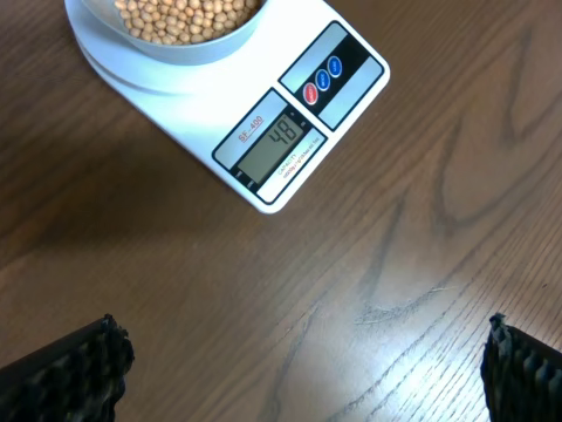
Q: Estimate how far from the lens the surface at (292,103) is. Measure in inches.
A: 10.9 in from the camera.
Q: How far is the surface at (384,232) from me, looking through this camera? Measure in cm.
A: Estimated at 29.1 cm.
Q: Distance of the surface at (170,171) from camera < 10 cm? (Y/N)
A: N
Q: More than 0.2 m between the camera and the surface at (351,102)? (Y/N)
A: Y
